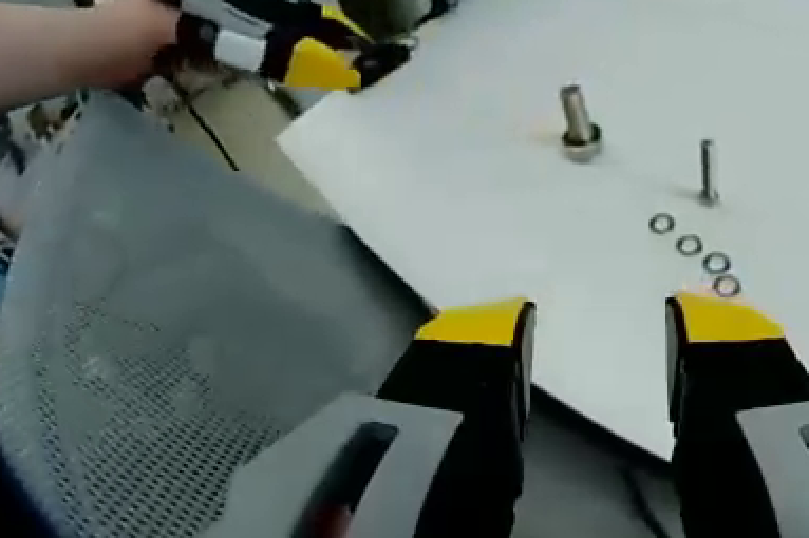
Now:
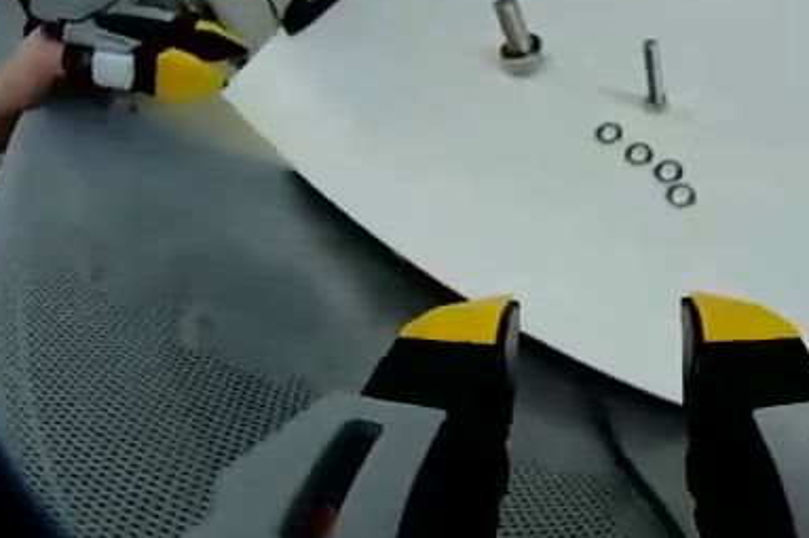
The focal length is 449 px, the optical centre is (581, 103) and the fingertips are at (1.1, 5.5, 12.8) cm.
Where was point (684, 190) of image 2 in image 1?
[730, 281]
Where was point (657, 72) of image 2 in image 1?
[712, 170]
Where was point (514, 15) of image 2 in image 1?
[578, 105]
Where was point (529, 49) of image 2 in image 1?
[589, 138]
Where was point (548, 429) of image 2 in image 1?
[578, 496]
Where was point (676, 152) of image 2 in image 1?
[725, 246]
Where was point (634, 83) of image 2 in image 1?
[689, 178]
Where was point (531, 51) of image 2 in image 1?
[591, 140]
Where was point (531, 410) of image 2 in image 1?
[561, 476]
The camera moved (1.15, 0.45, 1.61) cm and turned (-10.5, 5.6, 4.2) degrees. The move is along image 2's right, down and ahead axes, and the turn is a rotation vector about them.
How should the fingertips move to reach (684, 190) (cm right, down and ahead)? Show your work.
Same point in image 1: (730, 281)
Lens distortion: too large to triangulate
Estimated depth ~ 27.6 cm
Right of the camera ~ 6.6 cm
Down from the camera ~ 5.6 cm
Offset = (right, down, depth) - fingertips = (6.6, 5.6, 27.6) - (1.1, 5.5, 12.8) = (5.5, 0.1, 14.8) cm
Between the fingers? no
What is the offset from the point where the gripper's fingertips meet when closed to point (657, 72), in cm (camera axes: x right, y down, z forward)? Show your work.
Same point in image 1: (712, 170)
Lens distortion: small
Without the rotation = (712, 170) rotated by (10.5, -5.6, -4.2) degrees = (666, 79)
Disparity in x = 666 - 657 = 9 px, too small to triangulate
Estimated depth ~ 29.8 cm
Right of the camera ~ 5.2 cm
Down from the camera ~ -2.0 cm
Offset = (right, down, depth) - fingertips = (5.2, -2.0, 29.8) - (1.1, 5.5, 12.8) = (4.1, -7.5, 17.0) cm
Between the fingers? no
